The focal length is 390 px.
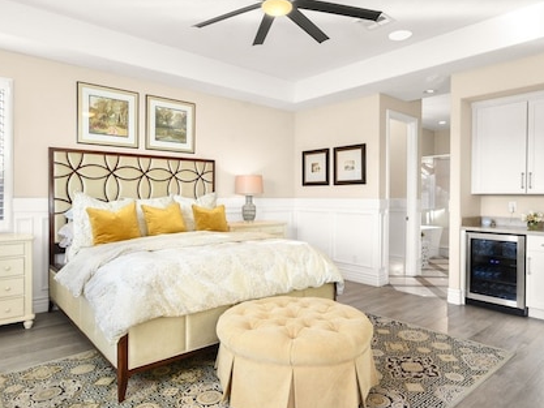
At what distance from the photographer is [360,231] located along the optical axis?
5.50m

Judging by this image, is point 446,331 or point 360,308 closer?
point 446,331

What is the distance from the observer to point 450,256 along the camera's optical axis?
14.6 ft

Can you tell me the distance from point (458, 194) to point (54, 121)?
4.50 meters

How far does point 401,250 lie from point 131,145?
441 cm

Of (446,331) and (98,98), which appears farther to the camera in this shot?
(98,98)

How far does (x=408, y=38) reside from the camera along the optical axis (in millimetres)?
4150

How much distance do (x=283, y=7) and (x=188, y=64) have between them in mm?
2343

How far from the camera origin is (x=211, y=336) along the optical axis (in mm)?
2712

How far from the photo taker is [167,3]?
3.44m

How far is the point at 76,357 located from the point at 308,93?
4344mm

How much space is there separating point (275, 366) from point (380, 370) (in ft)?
3.39

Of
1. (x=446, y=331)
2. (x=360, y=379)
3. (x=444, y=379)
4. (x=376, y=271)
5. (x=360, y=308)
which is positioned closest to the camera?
(x=360, y=379)

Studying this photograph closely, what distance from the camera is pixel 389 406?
226cm

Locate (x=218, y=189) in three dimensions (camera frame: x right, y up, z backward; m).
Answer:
(-0.75, 0.20, -5.46)

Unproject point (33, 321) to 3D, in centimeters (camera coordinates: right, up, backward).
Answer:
(-223, -110, -366)

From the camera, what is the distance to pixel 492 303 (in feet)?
13.6

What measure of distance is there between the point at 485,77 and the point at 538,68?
486 millimetres

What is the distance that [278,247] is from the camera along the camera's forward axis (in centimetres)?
328

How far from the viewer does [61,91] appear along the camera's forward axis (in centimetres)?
415

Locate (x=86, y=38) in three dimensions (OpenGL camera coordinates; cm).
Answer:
(-186, 166, -387)

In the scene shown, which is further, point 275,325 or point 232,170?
point 232,170

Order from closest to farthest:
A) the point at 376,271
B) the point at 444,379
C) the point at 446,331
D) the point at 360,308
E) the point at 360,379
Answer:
the point at 360,379 < the point at 444,379 < the point at 446,331 < the point at 360,308 < the point at 376,271
